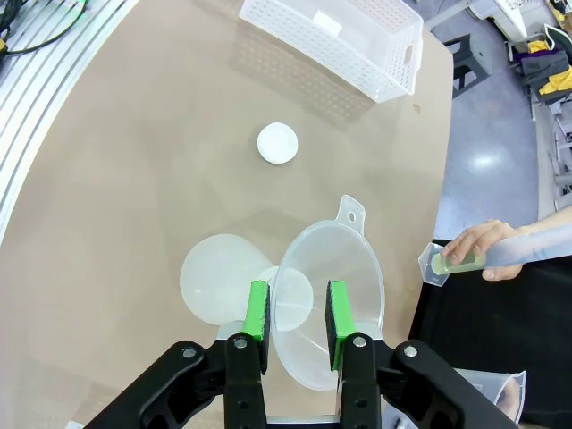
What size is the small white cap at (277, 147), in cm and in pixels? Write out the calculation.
Physical size ≈ 5.6 cm
Opposite edges: (277, 122), (277, 164)
Apparent size = 164 - 122 = 42 px
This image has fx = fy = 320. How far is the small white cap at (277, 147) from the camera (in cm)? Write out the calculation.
Depth = focal length * physical size / apparent size = 320 * 5.6 / 42 = 42.7 cm
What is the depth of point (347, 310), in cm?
13.1
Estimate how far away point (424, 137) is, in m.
0.551
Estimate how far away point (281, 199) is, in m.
0.411
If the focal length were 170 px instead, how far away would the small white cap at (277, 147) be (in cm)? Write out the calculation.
Depth = focal length * physical size / apparent size = 170 * 5.6 / 42 = 22.7 cm
